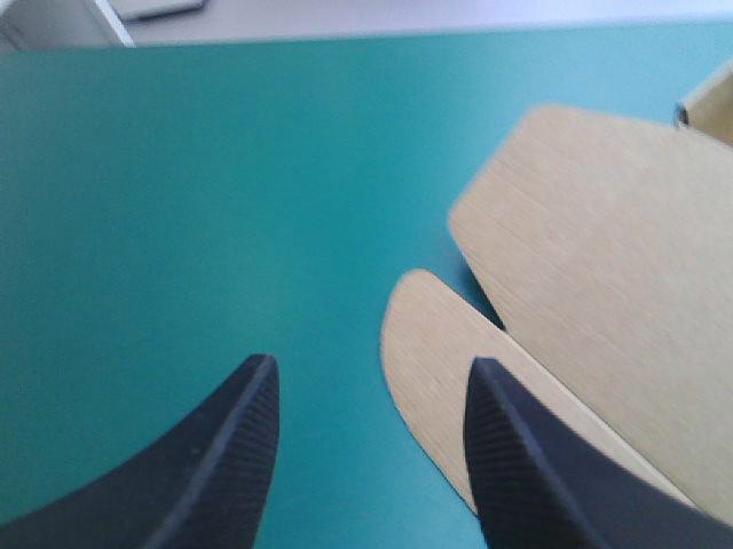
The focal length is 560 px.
1. Distance of pixel x=318, y=58 from the lens?
62.2 centimetres
2. Distance of pixel x=543, y=74 from the lens?
53.7 centimetres
3. Distance of pixel x=557, y=519 from the lens?
7.0 centimetres
4. Distance of pixel x=324, y=268 from the lens?
45.6 centimetres
5. Distance of pixel x=420, y=461 from the lens?
35.6 centimetres
6. Distance of pixel x=135, y=482 from the lens?
7.3 centimetres
7. Please report the distance between the lens and pixel x=199, y=434.
8.6 centimetres
